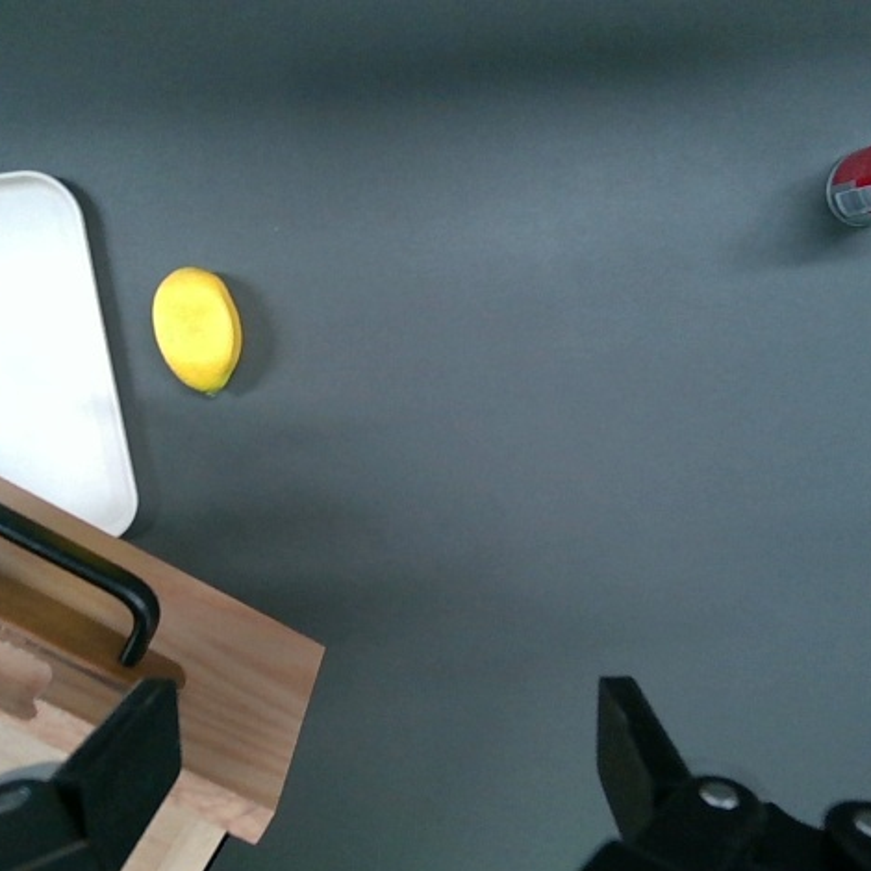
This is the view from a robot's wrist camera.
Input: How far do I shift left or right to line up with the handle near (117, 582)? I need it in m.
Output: 0.103 m left or so.
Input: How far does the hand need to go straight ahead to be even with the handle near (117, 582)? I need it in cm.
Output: That'd be 10.4 cm.
